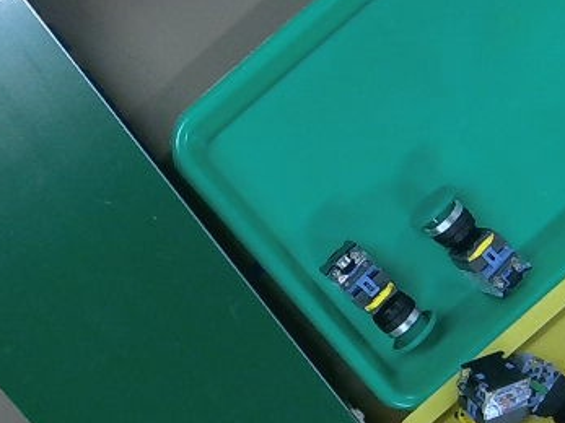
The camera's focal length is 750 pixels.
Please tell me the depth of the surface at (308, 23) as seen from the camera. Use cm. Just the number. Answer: 49.2
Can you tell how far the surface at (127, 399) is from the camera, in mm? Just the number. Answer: 435
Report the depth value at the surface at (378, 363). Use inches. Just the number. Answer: 20.2
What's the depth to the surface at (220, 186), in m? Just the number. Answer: 0.494
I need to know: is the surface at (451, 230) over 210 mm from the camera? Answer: Yes
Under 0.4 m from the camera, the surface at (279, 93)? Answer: No
